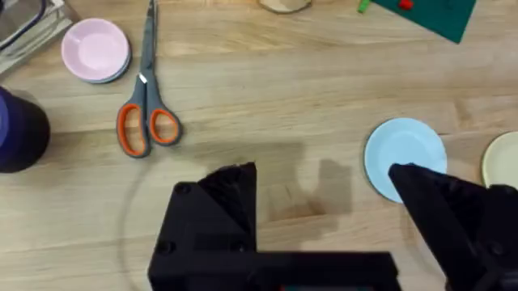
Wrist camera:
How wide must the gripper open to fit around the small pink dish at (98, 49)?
0.09 meters
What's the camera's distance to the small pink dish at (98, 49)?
0.37 meters
